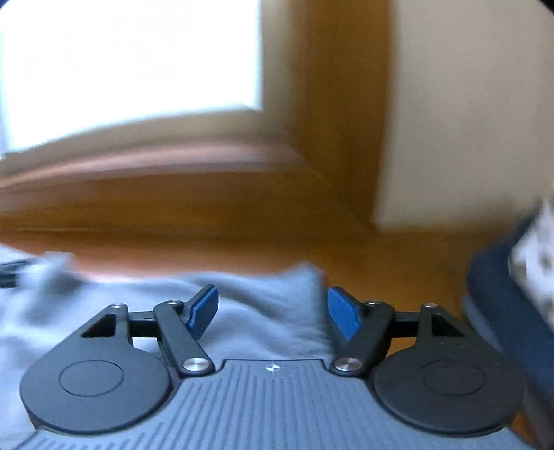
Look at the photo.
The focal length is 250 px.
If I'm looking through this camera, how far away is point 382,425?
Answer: 3.5 cm
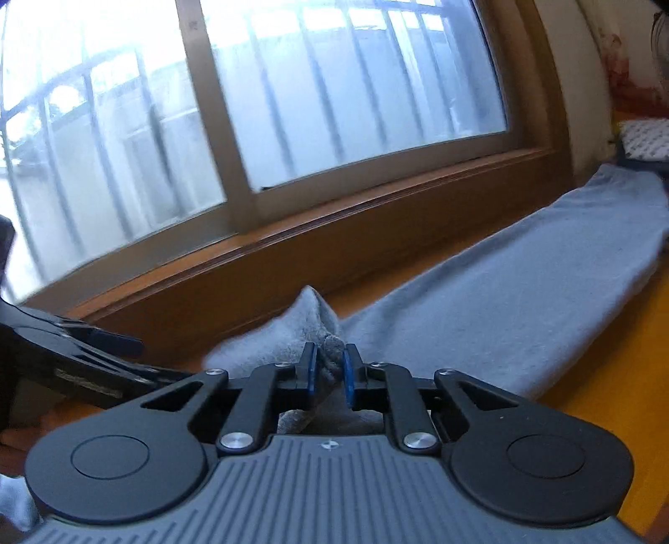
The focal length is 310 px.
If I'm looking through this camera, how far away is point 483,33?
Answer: 53.3 cm
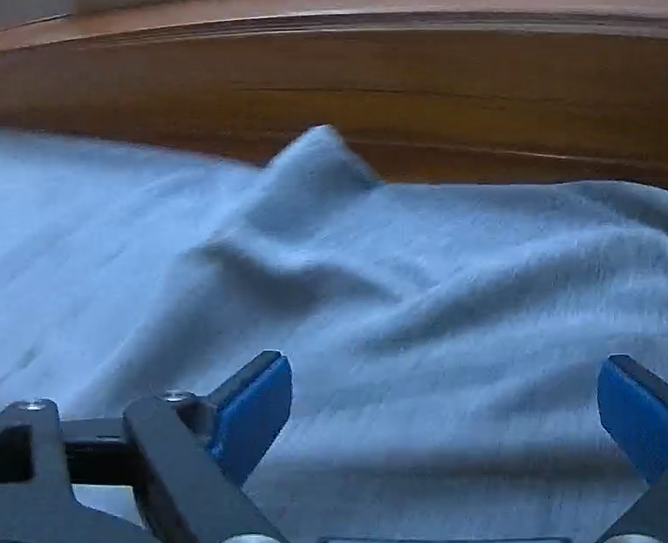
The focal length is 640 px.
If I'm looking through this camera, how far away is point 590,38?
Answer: 30.9 cm
